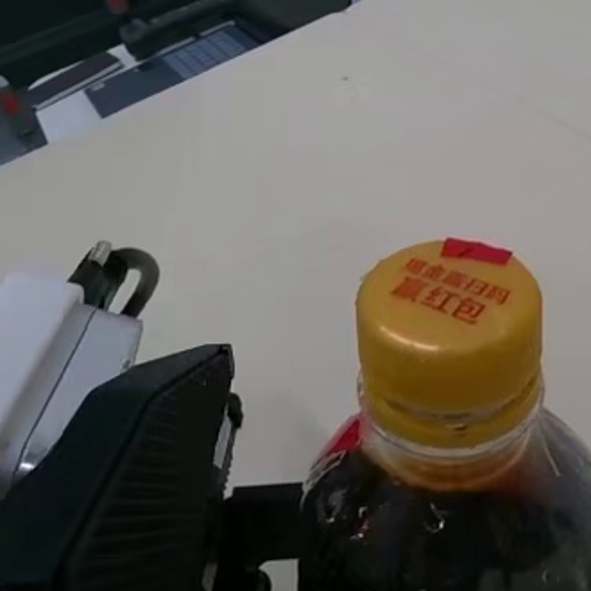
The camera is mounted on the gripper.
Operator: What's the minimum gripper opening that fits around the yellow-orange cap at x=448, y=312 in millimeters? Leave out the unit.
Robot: 26
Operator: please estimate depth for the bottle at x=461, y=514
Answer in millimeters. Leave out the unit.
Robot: 118
